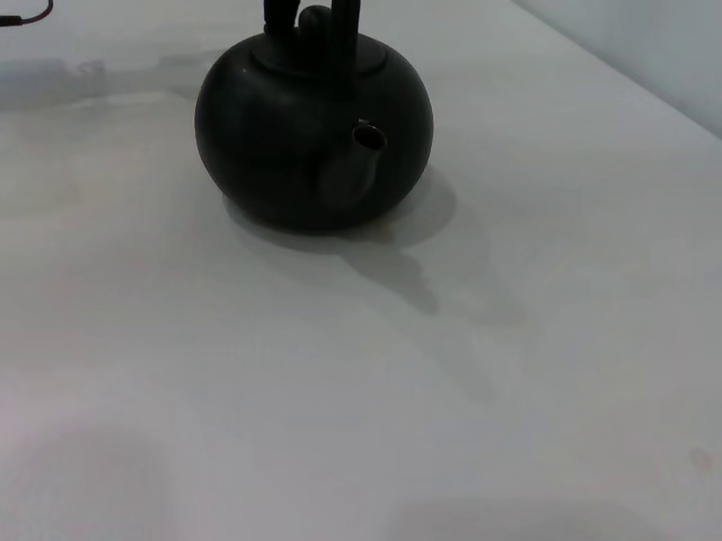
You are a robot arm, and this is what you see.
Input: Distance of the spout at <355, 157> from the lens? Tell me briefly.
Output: I'd estimate 11.3 inches.
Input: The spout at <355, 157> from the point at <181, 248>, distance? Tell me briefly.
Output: I get 4.6 inches.
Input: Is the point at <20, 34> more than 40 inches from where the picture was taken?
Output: no
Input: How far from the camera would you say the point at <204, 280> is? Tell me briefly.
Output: The point at <204, 280> sits about 13.1 inches away.
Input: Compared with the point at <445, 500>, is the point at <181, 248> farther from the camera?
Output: yes
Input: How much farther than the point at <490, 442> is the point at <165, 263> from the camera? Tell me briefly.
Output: 3.0 inches farther.
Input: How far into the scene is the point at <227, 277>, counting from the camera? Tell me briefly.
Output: Its depth is about 13.2 inches.
